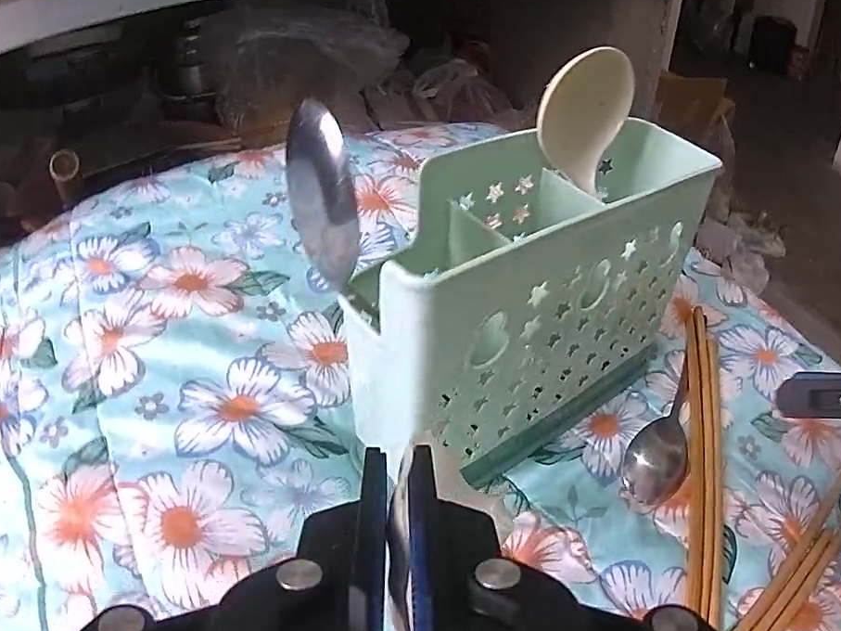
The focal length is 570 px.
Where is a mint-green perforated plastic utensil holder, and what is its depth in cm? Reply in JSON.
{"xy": [520, 310], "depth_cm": 19.8}
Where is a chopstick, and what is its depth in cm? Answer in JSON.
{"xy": [752, 624], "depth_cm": 20.0}
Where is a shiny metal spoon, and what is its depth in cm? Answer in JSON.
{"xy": [319, 176], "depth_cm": 16.7}
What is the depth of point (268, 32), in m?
0.52
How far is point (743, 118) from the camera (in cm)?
239.4
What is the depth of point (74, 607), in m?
0.19
